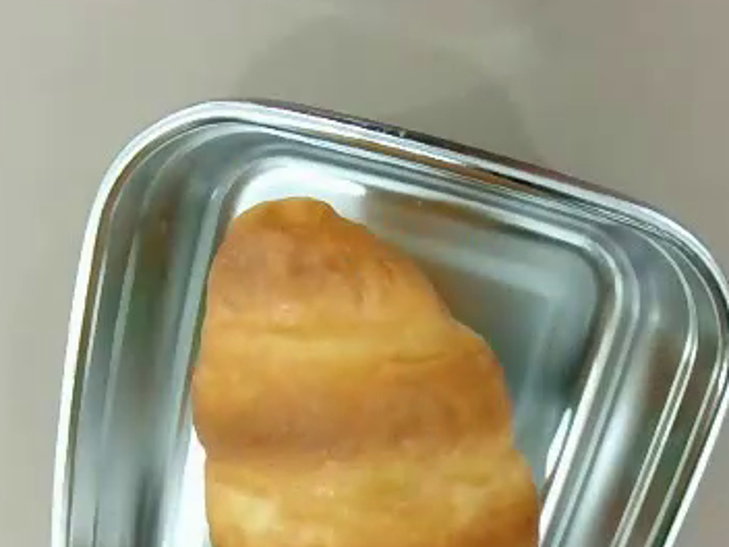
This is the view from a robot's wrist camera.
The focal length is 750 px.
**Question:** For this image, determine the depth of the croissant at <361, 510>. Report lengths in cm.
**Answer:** 8.7 cm.

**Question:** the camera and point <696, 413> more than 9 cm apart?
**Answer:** yes

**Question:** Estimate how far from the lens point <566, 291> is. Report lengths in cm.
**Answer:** It's 17.8 cm away.

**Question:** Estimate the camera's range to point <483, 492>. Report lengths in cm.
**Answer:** Looks like 9.3 cm.

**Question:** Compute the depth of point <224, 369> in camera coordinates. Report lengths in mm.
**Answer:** Close to 96 mm.

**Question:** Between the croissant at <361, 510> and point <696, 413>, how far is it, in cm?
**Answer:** 8.1 cm

